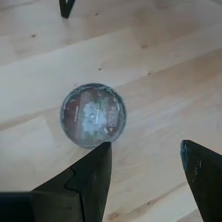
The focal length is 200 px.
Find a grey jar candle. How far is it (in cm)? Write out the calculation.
Pixel: (93, 115)
Edges: (61, 124), (123, 105)
Size in the image = sqrt((123 - 61)**2 + (124 - 105)**2) = 65 px
Physical size ~ 7.6 cm
Distance = focal length * physical size / size in the image = 200 * 7.6 / 65 = 23.4 cm
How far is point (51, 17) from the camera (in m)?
0.331
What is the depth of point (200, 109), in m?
0.355
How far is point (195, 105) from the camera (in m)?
0.355
